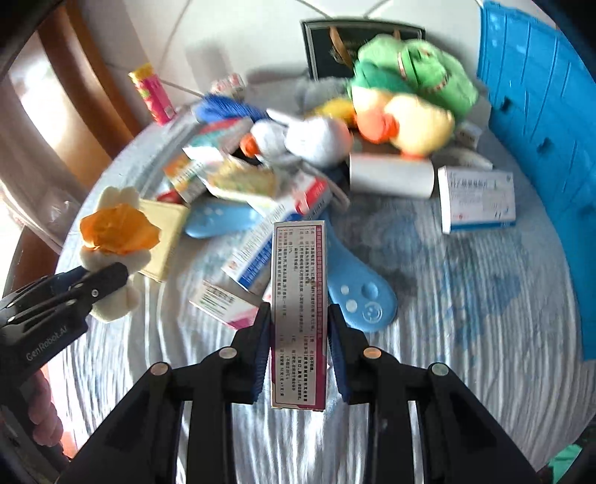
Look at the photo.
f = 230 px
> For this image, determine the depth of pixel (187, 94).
around 53.7 cm
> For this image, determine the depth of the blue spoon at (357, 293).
around 19.7 cm
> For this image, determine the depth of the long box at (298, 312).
around 11.1 cm
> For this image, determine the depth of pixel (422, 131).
around 19.2 cm
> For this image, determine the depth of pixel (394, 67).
around 25.8 cm
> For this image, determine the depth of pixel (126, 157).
around 46.3 cm
